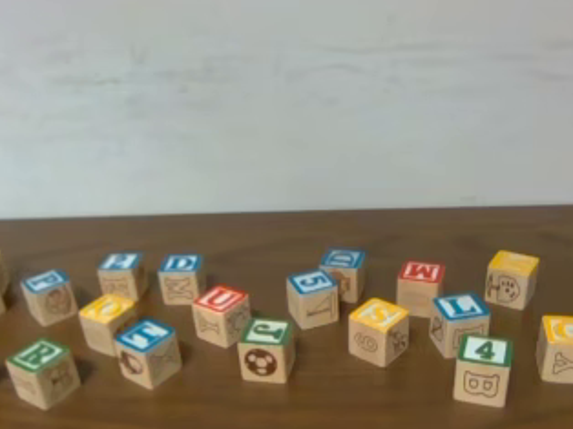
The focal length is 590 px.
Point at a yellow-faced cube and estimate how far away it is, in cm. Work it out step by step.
Location: (511, 271)
Edge pixels: (505, 305), (516, 255)
Size in pixels = sqrt((516 - 505)**2 + (305 - 255)**2) = 51 px
True size ~ 3.8 cm
Distance = focal length * true size / size in pixels = 590 * 3.8 / 51 = 44.0 cm
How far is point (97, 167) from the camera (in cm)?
61.9
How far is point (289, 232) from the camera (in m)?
0.580
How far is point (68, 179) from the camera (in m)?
0.629
